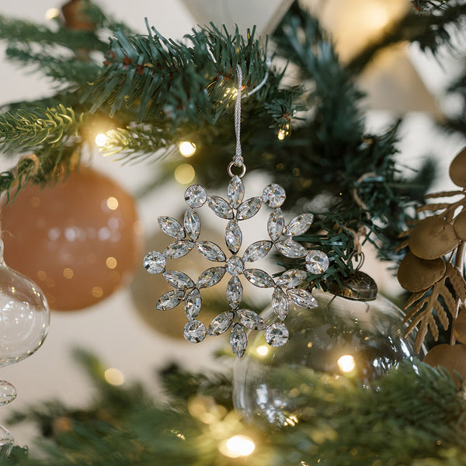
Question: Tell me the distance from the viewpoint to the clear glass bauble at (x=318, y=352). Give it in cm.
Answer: Around 35.1 centimetres.

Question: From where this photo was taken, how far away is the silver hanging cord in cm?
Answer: Around 36.0 centimetres.

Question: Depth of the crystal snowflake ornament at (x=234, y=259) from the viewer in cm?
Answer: Around 36.4 centimetres.

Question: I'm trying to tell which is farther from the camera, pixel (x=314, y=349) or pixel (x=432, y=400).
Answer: Pixel (x=314, y=349).

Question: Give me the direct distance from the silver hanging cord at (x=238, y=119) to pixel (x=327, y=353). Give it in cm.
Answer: Around 12.0 centimetres.

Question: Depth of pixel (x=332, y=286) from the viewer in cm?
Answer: Around 36.8 centimetres.

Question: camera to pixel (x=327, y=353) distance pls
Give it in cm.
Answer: Around 34.9 centimetres.

